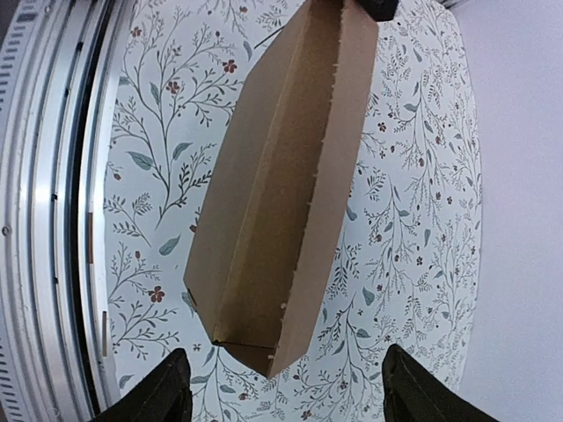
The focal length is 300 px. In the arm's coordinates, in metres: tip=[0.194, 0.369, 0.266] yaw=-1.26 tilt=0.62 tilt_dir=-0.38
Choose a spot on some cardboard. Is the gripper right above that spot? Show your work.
Cardboard: at (266, 237)
Going straight down, the gripper lands at: (237, 315)
Offset right in the picture ≈ 0.017 m
Offset up in the picture ≈ 0.040 m
Picture right, in the arm's axes = (cos(yaw), sin(yaw)) = (cos(-1.26), sin(-1.26)) = (0.306, -0.952)
Picture up, in the arm's axes = (-sin(yaw), cos(yaw)) = (0.952, 0.306)
Move = offset right × picture right + offset up × picture up = 0.017 × (0.306, -0.952) + 0.040 × (0.952, 0.306) = (0.043, -0.004) m
Goal = tip + move = (0.194, 0.369) + (0.043, -0.004) = (0.237, 0.365) m
Length of the move = √(0.043² + (-0.004)²) = 0.043 m
Lined up (within 0.02 m)? 0.043 ≥ 0.02, so no
